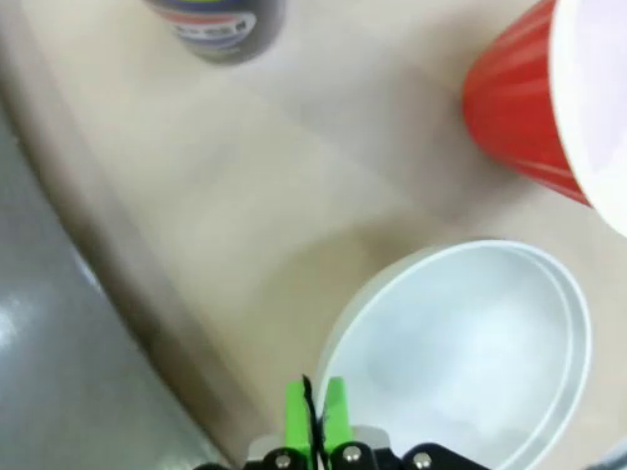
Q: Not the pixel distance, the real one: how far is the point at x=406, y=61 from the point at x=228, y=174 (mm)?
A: ~97 mm
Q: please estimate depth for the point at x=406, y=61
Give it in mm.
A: Around 199 mm.
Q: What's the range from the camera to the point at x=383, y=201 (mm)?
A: 212 mm, roughly.
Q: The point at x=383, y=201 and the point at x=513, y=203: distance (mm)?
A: Looks like 75 mm.
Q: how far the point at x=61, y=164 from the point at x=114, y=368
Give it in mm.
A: Close to 101 mm.
